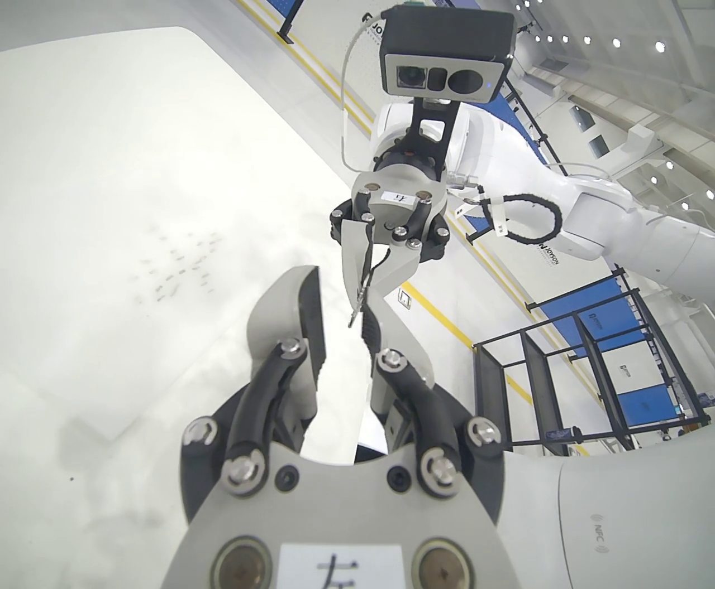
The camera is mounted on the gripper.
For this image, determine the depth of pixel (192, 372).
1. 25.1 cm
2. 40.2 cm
1. 25.1 cm
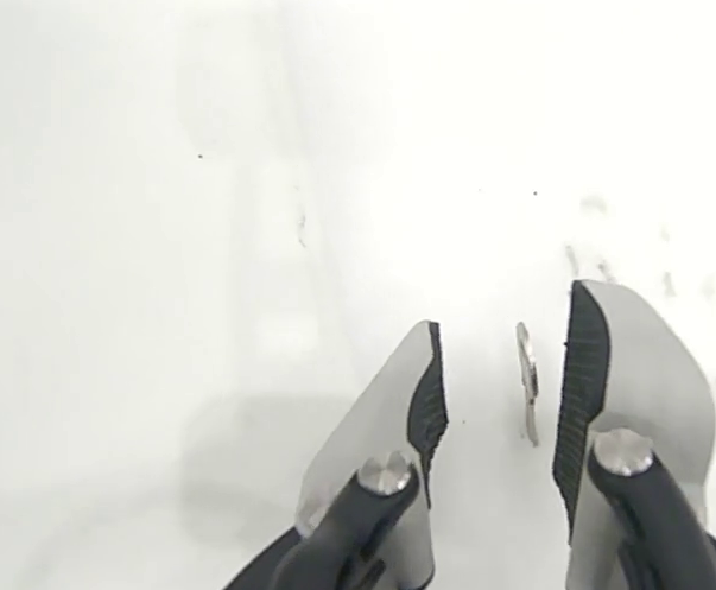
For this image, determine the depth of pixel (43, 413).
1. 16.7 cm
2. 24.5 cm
1. 16.7 cm
